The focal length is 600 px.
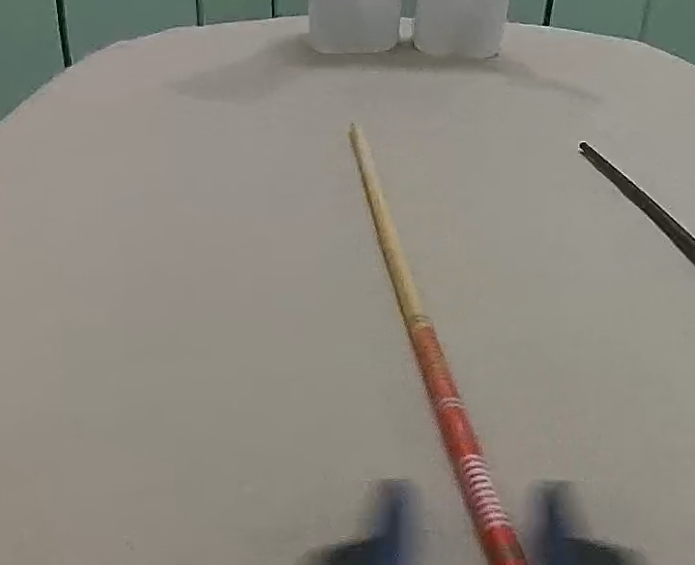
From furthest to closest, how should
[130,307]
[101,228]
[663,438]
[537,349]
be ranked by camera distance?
1. [101,228]
2. [130,307]
3. [537,349]
4. [663,438]

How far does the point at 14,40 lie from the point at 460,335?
1548 mm

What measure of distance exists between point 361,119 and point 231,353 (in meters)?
0.177

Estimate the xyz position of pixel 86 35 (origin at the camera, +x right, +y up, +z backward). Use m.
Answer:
(-0.747, 0.686, -1.438)

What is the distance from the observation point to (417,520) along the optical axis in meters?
0.120

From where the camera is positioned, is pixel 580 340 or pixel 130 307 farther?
pixel 130 307

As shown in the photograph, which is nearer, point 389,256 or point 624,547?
point 624,547

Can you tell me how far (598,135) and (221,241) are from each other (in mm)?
203

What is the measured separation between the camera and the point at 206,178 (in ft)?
0.836

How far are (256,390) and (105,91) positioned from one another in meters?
0.313

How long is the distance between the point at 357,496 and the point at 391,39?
0.365m

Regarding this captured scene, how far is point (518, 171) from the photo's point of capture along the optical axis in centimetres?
25.3

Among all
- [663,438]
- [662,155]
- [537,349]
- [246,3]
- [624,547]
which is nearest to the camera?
[624,547]

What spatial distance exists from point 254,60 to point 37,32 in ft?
4.189

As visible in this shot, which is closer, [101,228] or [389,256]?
[389,256]

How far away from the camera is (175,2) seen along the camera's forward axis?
1655 mm

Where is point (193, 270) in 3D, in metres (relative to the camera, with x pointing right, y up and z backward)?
(-0.053, 0.005, -0.199)

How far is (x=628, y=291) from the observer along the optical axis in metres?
0.182

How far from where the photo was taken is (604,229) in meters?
0.214

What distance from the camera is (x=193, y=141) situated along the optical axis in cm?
28.8

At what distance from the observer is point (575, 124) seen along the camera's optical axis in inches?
11.94

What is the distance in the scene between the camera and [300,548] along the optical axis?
117mm

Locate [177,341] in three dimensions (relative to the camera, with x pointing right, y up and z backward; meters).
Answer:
(-0.051, -0.016, -0.171)
